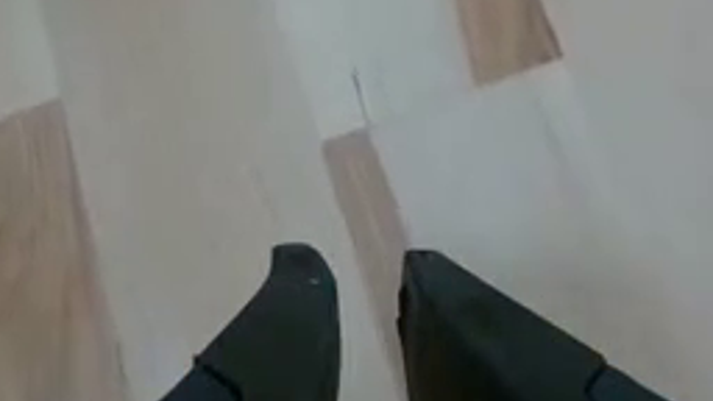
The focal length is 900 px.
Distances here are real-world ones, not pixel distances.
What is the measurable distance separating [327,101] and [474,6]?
30mm

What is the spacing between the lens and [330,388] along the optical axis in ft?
0.259

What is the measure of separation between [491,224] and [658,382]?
0.034 metres

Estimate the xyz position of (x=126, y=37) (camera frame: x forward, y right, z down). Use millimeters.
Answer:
(165, -43, -31)

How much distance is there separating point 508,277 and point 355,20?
52 millimetres

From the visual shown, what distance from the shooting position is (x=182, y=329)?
154 mm

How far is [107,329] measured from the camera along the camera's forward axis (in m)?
0.156

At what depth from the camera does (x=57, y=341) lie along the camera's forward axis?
0.157m

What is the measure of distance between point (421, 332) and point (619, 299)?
62 millimetres

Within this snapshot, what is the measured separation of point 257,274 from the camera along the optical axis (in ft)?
0.506

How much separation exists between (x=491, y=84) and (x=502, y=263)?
0.099 feet

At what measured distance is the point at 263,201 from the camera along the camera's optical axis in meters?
0.156

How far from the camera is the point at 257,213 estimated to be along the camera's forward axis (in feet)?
0.512

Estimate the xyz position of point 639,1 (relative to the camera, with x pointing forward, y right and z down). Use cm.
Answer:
(15.3, 4.7, -3.3)

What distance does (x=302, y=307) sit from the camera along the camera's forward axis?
8.8 centimetres

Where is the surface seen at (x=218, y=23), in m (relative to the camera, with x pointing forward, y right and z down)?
(0.163, -0.026, -0.033)

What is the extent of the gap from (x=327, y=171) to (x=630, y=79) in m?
0.052

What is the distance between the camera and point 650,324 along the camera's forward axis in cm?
14.4
